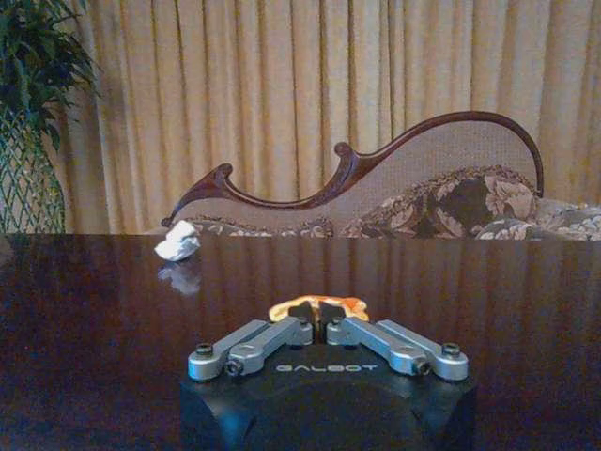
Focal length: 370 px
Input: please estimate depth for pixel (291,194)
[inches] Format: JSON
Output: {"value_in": 88.0}
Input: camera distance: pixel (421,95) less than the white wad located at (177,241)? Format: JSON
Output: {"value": false}
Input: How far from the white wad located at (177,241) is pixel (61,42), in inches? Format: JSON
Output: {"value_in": 74.0}
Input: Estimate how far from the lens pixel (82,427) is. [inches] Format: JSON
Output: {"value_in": 6.4}
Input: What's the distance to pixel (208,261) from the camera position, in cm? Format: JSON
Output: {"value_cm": 39.9}
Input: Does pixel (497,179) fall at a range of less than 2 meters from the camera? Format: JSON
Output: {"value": true}
